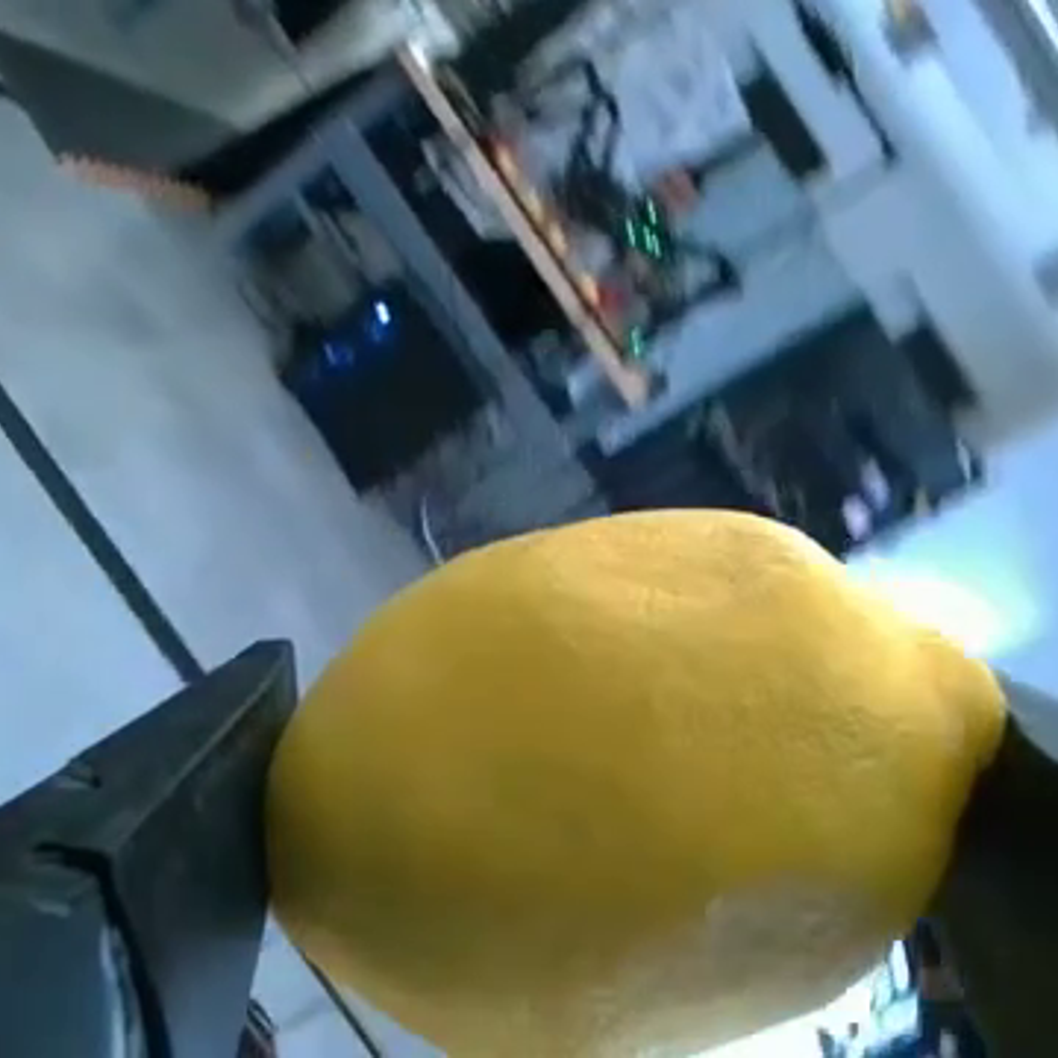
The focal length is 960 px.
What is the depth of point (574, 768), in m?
0.08
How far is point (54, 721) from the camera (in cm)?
151.8
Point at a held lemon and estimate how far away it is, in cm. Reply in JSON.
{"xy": [627, 780], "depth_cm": 7.8}
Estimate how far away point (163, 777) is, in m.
0.07
